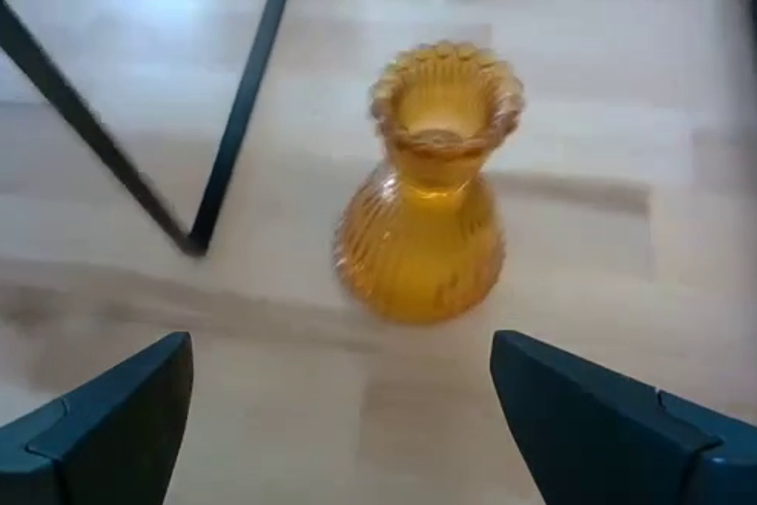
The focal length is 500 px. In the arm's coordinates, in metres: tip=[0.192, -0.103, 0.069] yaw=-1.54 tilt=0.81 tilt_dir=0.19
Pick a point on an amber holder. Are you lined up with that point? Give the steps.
Amber holder: at (429, 183)
Where the gripper would land, going straight down: (373, 422)
Offset right in the image ≈ 0.022 m
Offset up in the image ≈ 0.055 m
Image right, in the arm's axes = (cos(yaw), sin(yaw)) = (cos(-1.54), sin(-1.54)) = (0.031, -1.000)
Image up, in the arm's axes = (-sin(yaw), cos(yaw)) = (1.000, 0.031)
Move = offset right · image right + offset up · image up = 0.022 · (0.031, -1.000) + 0.055 · (1.000, 0.031) = (0.056, -0.020) m
Goal = tip + move = (0.192, -0.103) + (0.056, -0.020) = (0.248, -0.123) m
Distance to move = √(0.056² + (-0.020)²) = 0.059 m
Lined up (within 0.02 m)? 0.059 ≥ 0.02, so no
